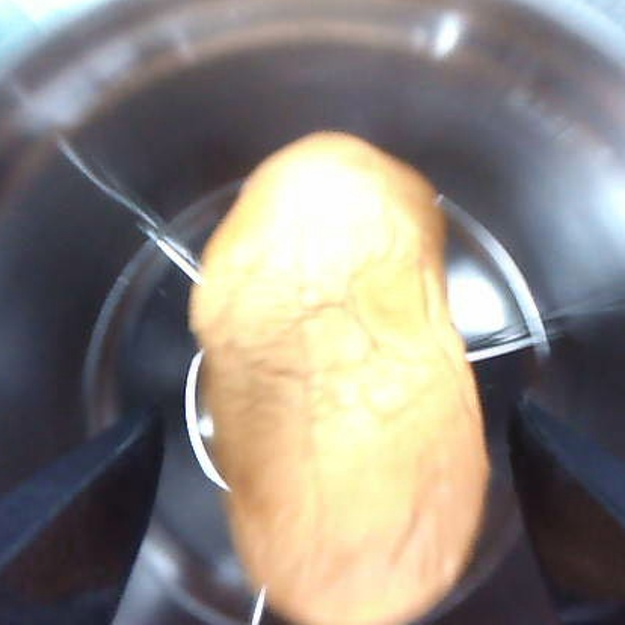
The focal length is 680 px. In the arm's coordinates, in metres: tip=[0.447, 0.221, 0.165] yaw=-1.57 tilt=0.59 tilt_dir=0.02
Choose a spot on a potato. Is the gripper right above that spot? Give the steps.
Potato: pixel (346, 450)
Where the gripper would land: (340, 423)
Error right in the picture ≈ 0.001 m
Error up in the picture ≈ -0.004 m
Picture right, in the arm's axes = (cos(yaw), sin(yaw)) = (cos(-1.57), sin(-1.57)) = (0.001, -1.000)
Picture up, in the arm's axes = (-sin(yaw), cos(yaw)) = (1.000, 0.001)
Move = error right · picture right + error up · picture up = 0.001 · (0.001, -1.000) + (-0.004) · (1.000, 0.001) = (-0.004, -0.001) m
Target = tip + move = (0.447, 0.221) + (-0.004, -0.001) = (0.443, 0.220) m
Length of the move = √((-0.004)² + (-0.001)²) = 0.004 m
Lined up (within 0.02 m)? 0.004 < 0.02, so yes
